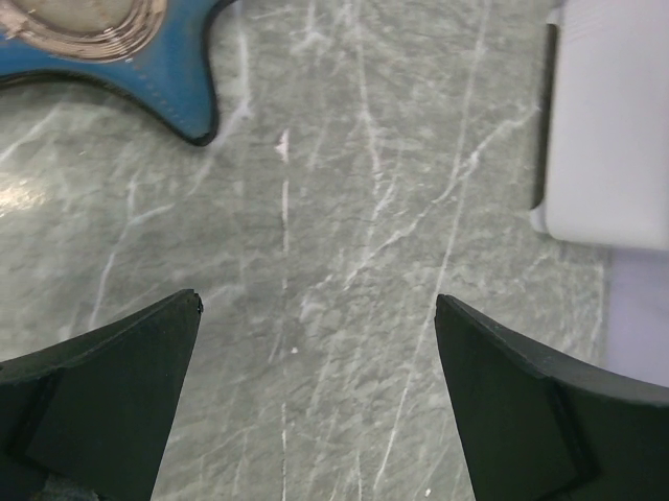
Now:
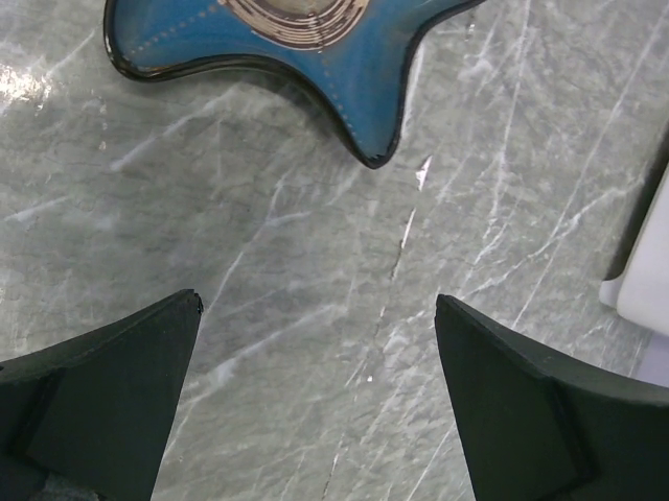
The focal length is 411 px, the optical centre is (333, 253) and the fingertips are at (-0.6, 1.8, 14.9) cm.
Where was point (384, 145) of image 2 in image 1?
[208, 124]
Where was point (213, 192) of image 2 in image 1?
[65, 205]
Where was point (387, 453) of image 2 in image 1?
[341, 421]
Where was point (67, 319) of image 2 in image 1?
out of view
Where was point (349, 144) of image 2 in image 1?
[174, 131]
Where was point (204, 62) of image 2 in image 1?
out of view
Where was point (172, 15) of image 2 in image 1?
out of view
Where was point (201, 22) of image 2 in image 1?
out of view
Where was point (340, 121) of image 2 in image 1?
[158, 113]
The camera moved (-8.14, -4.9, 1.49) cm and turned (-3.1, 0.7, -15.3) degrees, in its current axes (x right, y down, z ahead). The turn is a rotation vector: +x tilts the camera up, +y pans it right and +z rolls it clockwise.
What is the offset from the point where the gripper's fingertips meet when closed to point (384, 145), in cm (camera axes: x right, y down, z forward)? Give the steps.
In image 1: (208, 124)
Lens distortion: small
With the camera's turn undone = (208, 124) rotated by (3.1, -0.7, 15.3) degrees = (242, 69)
Disparity in x = 242 - 384 = -142 px
Pixels from centre = 242 - 333 = -91 px
Depth = (focal length · move right - pixels from centre · move ahead) / disparity = (411 · (-8.14) - (-91) · 1.49) / (-142) = (-3345.54 - (-135.59)) / (-142) = -3209.95 / (-142) = 22.6 cm
Right of the camera = (x - centre x) · depth / focal length = (384 - 333) · 22.6 / 411 = 2.8 cm
Down from the camera = (y - centre y) · depth / focal length = (145 - 253) · 22.6 / 411 = -5.9 cm
Offset = (right, down, depth) - fingertips = (2.8, -5.9, 22.6) - (-0.6, 1.8, 14.9) = (3.4, -7.7, 7.7) cm
Between the fingers? no
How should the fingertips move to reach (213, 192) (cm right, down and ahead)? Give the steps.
In image 1: (65, 205)
Lens distortion: small
With the camera's turn undone = (65, 205) rotated by (3.1, -0.7, 15.3) degrees = (80, 111)
Disparity in x = 80 - 213 = -133 px
Pixels from centre = 80 - 333 = -253 px
Depth = (focal length · move right - pixels from centre · move ahead) / disparity = (411 · (-8.14) - (-253) · 1.49) / (-133) = (-3345.54 - (-376.97)) / (-133) = -2968.57 / (-133) = 22.3 cm
Right of the camera = (x - centre x) · depth / focal length = (213 - 333) · 22.3 / 411 = -6.5 cm
Down from the camera = (y - centre y) · depth / focal length = (192 - 253) · 22.3 / 411 = -3.3 cm
Offset = (right, down, depth) - fingertips = (-6.5, -3.3, 22.3) - (-0.6, 1.8, 14.9) = (-5.9, -5.1, 7.4) cm
Between the fingers? no
